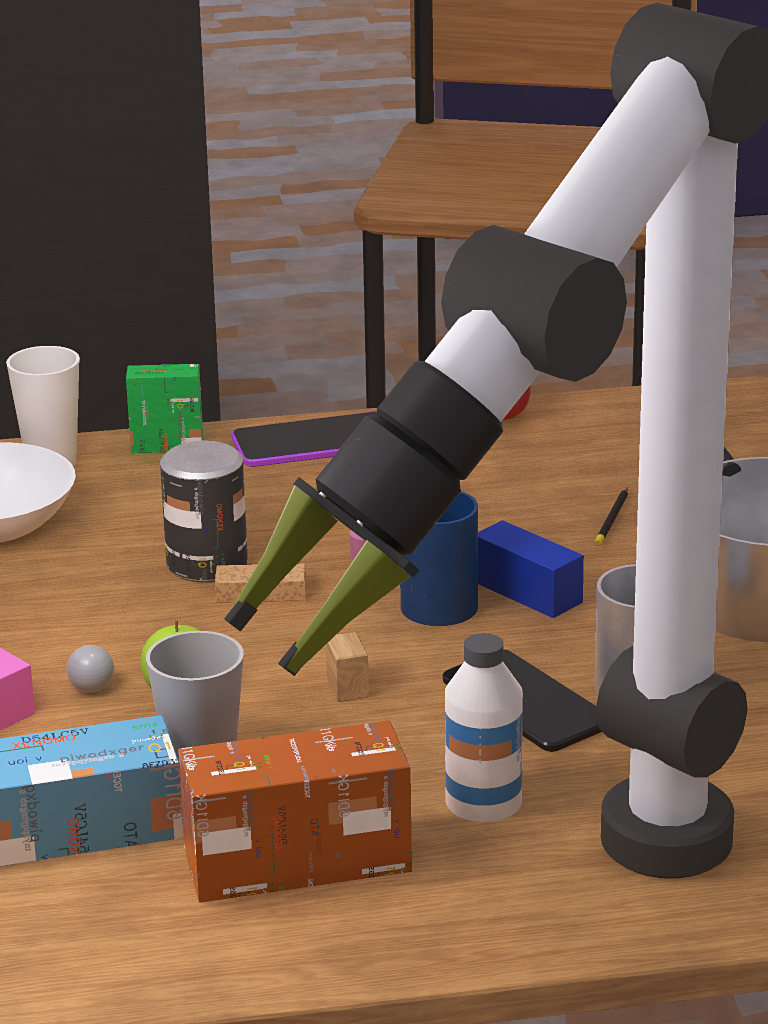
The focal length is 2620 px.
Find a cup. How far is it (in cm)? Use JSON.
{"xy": [197, 686], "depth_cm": 200.8}
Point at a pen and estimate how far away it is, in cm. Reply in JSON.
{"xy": [611, 517], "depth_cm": 244.3}
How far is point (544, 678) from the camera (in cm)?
218.5
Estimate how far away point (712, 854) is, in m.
1.94
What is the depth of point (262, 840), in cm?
191.2
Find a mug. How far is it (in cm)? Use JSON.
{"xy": [445, 569], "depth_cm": 225.7}
